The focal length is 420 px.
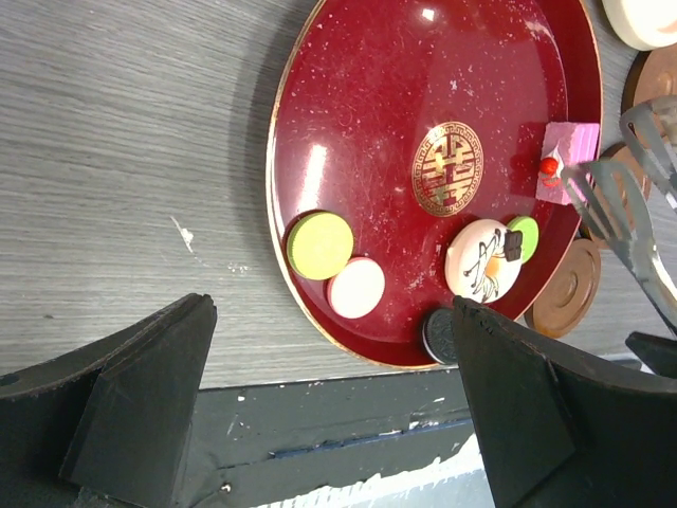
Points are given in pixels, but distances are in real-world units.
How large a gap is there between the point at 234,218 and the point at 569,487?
0.208m

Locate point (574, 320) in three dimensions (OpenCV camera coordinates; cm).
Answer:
(25.5, 6.9, 44.6)

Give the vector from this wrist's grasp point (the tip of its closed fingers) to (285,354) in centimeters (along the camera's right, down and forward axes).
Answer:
(-3.5, 5.0, 14.0)

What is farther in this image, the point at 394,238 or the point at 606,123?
the point at 606,123

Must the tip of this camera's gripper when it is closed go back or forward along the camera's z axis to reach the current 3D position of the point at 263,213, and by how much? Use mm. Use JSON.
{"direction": "forward", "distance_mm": 103}

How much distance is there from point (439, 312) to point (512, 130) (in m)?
0.156

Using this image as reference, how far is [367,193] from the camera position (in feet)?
0.916

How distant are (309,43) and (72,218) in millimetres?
156

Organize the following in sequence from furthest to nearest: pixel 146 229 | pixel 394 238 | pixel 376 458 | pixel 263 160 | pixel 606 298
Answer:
pixel 606 298 → pixel 376 458 → pixel 394 238 → pixel 263 160 → pixel 146 229

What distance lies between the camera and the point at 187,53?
0.684 feet

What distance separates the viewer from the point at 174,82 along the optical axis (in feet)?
0.686

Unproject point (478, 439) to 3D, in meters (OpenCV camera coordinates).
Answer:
(0.042, 0.055, 0.124)

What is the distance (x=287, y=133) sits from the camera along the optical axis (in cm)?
24.1

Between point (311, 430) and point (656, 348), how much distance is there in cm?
24.6

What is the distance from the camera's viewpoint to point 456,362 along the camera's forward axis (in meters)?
0.322

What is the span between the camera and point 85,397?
0.242ft

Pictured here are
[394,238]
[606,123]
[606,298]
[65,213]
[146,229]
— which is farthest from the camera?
[606,298]

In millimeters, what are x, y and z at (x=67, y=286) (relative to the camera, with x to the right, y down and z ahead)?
(-140, 15, 212)

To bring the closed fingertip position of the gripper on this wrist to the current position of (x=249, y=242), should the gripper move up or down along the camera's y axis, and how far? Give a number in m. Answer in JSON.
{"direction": "up", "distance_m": 0.026}

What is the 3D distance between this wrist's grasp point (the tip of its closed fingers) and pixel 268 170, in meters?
0.100

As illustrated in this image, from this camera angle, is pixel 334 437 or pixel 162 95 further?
pixel 334 437

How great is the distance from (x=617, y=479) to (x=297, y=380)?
0.253 meters

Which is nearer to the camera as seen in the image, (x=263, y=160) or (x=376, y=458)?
(x=263, y=160)

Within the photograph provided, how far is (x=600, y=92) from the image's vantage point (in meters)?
0.331

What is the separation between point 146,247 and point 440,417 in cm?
30.9

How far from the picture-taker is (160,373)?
0.105 metres

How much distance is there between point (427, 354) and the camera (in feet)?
1.062
